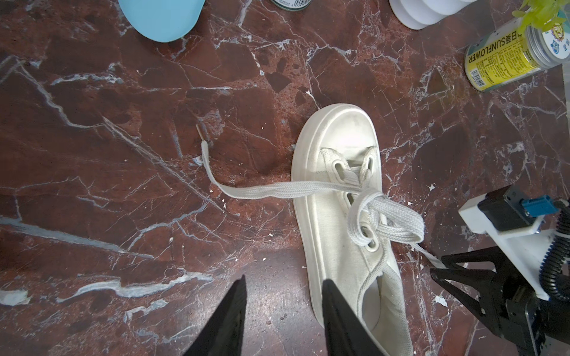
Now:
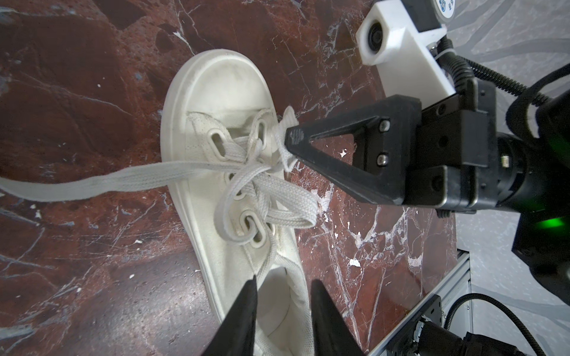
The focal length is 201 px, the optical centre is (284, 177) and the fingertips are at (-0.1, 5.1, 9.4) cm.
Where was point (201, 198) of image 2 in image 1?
[323, 209]
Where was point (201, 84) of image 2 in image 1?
[331, 128]
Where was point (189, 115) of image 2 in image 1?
[322, 149]
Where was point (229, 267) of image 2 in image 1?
[344, 264]
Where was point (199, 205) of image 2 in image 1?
[321, 214]
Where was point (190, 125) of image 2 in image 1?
[321, 156]
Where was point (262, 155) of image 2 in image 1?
[370, 181]
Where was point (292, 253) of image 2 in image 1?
[394, 265]
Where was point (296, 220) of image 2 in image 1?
[403, 236]
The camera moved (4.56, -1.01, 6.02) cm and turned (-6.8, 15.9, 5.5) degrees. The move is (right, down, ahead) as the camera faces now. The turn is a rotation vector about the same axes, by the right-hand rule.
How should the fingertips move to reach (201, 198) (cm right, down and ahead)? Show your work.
In image 1: (323, 209)
Lens distortion: small
Without the rotation = (323, 209) rotated by (6.8, -15.9, -5.5) degrees = (268, 183)
Disparity in x = 268 - 201 = 67 px
Pixels from centre = 268 - 284 = -16 px
Depth = (focal length * move right - pixels from centre * move ahead) / disparity = (201 * 4.56 - (-16) * 6.02) / 67 = (916.56 - (-96.32)) / 67 = 1012.88 / 67 = 15.1 cm
Right of the camera = (x - centre x) * depth / focal length = (201 - 284) * 15.1 / 201 = -6.2 cm
Down from the camera = (y - centre y) * depth / focal length = (198 - 177) * 15.1 / 201 = 1.6 cm
Offset = (right, down, depth) - fingertips = (-6.2, 1.6, 15.1) - (-0.1, 5.1, 9.4) = (-6.1, -3.5, 5.7) cm
Between the fingers? no
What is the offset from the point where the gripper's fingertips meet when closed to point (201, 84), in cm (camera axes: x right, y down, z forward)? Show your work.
In image 1: (331, 128)
Lens distortion: small
Without the rotation = (331, 128) rotated by (6.8, -15.9, -5.5) degrees = (269, 101)
Disparity in x = 269 - 201 = 68 px
Pixels from centre = 269 - 284 = -15 px
Depth = (focal length * move right - pixels from centre * move ahead) / disparity = (201 * 4.56 - (-15) * 6.02) / 68 = (916.56 - (-90.3)) / 68 = 1006.86 / 68 = 14.8 cm
Right of the camera: about -6.2 cm
Down from the camera: about -6.5 cm
Offset = (right, down, depth) - fingertips = (-6.2, -6.5, 14.8) - (-0.1, 5.1, 9.4) = (-6.1, -11.6, 5.4) cm
Between the fingers? no
